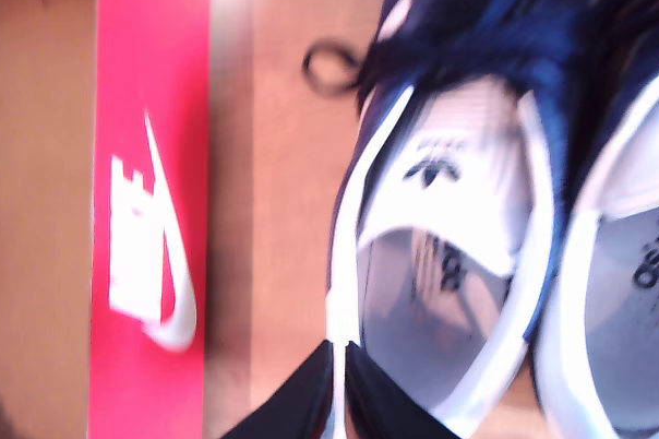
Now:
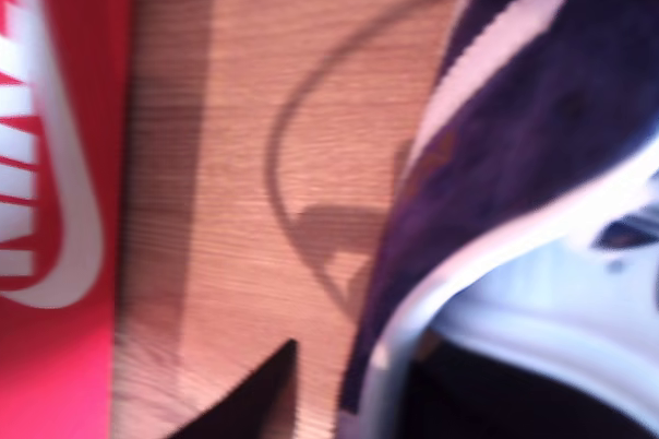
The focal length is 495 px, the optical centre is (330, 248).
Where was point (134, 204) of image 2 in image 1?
[217, 280]
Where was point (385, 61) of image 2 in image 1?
[338, 175]
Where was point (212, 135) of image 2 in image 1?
[257, 231]
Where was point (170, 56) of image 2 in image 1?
[234, 196]
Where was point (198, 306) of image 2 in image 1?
[255, 335]
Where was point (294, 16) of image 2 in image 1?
[292, 165]
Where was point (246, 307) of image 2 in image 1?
[283, 328]
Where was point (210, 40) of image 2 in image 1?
[253, 185]
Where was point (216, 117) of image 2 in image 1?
[259, 221]
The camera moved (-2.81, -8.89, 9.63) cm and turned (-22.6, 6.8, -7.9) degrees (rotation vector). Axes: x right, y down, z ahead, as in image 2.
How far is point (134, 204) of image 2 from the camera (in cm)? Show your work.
Match in image 1: (217, 280)
Lens distortion: small
With the camera's turn undone = (217, 280) rotated by (22.6, -6.8, 7.9) degrees = (154, 54)
Parallax in y = 54 - 204 = -150 px
Pixels from centre = 54 - 248 = -194 px
Depth = (focal length * move down - pixels from centre * move ahead) / parallax = (495 * (-8.89) - (-194) * 9.63) / (-150) = (-4400.55 - (-1868.22)) / (-150) = -2532.33 / (-150) = 16.9 cm
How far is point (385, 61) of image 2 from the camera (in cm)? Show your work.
Match in image 1: (338, 175)
Lens distortion: small
With the camera's turn undone = (338, 175) rotated by (22.6, -6.8, 7.9) degrees = (302, -52)
Parallax in y = -52 - 61 = -113 px
Pixels from centre = -52 - 248 = -300 px
Depth = (focal length * move down - pixels from centre * move ahead) / parallax = (495 * (-8.89) - (-300) * 9.63) / (-113) = (-4400.55 - (-2889)) / (-113) = -1511.55 / (-113) = 13.4 cm
